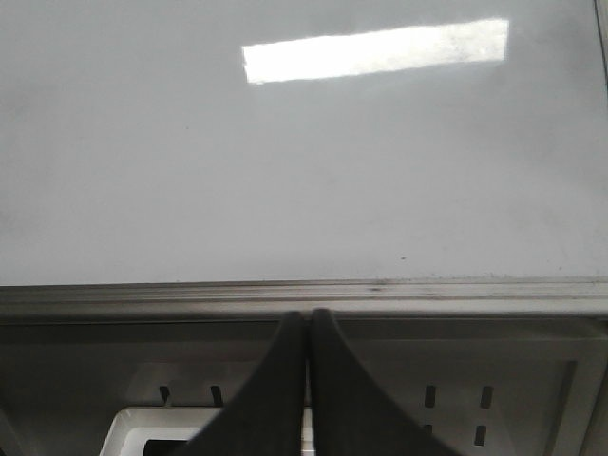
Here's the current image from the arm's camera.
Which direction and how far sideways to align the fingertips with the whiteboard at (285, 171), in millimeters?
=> Left by 11 mm
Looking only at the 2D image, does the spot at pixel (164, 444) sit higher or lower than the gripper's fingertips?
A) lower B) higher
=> A
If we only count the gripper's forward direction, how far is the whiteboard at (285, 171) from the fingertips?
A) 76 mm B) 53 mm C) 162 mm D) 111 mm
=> C
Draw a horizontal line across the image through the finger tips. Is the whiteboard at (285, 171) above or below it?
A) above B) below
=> A
